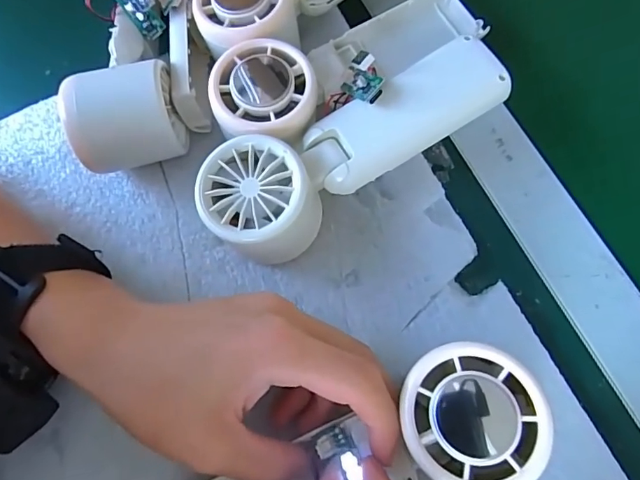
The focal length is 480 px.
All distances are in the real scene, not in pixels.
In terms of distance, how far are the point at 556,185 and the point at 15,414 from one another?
30.6 centimetres

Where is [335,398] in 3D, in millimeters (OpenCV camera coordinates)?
(6, 62, 192)

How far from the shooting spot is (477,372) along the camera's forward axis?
0.194 meters

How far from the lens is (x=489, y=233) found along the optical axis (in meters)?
0.277

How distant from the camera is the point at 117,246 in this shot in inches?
10.83

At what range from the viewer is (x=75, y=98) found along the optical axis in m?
0.252

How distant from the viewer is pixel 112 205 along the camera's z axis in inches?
11.12

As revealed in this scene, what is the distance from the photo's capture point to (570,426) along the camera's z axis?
0.236 m

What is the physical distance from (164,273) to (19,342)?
0.076m

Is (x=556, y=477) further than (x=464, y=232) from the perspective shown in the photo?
No

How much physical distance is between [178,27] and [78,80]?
63mm

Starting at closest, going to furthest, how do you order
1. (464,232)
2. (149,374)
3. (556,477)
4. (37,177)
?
(149,374)
(556,477)
(464,232)
(37,177)

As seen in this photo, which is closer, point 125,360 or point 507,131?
point 125,360

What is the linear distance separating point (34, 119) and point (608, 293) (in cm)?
36.1

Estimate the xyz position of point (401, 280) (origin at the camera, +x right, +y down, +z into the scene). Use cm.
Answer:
(4.4, 2.1, 26.0)

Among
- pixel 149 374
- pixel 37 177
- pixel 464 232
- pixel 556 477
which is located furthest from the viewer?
pixel 37 177

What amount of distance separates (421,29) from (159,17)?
0.160m

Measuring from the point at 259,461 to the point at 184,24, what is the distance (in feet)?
0.752

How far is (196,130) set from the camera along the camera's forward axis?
11.28 inches

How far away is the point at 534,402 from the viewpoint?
0.618 feet

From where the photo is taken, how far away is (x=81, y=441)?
24.3cm

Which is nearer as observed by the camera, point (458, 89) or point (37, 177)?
point (458, 89)

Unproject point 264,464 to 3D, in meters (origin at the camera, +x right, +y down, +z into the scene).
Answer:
(-0.023, 0.091, 0.201)
